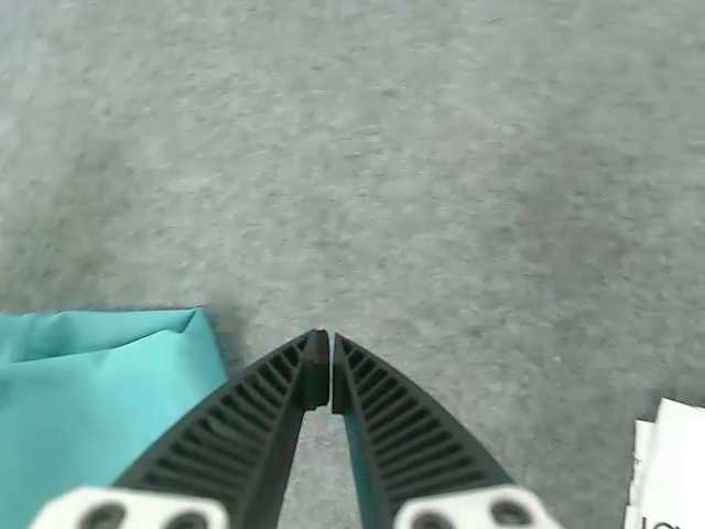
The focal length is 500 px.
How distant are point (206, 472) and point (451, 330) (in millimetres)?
249

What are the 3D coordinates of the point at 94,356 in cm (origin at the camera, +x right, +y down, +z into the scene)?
(-16.5, 6.2, 32.5)

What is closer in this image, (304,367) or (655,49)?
(304,367)

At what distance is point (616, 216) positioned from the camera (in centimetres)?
31.8

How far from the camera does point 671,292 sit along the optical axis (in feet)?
1.006

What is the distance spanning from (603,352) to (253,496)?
0.921 ft

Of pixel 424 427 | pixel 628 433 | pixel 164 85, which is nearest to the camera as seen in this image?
pixel 424 427

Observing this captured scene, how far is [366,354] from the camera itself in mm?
121

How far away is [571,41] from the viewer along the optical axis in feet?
1.123

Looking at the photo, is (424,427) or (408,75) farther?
(408,75)

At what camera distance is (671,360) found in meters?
0.299

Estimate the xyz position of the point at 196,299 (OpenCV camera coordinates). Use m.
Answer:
(-0.102, 0.026, 0.337)

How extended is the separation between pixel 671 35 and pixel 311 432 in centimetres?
35.4

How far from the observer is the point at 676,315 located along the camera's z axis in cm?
30.4

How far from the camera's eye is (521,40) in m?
0.346

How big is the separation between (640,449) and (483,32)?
11.21 inches

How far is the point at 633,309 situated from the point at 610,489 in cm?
10.7

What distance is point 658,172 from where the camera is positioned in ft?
1.053

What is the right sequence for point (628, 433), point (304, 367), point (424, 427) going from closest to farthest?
point (424, 427) < point (304, 367) < point (628, 433)

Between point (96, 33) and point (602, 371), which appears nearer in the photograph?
point (602, 371)

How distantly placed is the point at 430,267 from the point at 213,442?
24.8 cm

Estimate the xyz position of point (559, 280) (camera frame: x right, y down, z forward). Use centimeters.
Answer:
(13.2, 1.2, 31.4)

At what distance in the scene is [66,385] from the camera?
1.058 feet
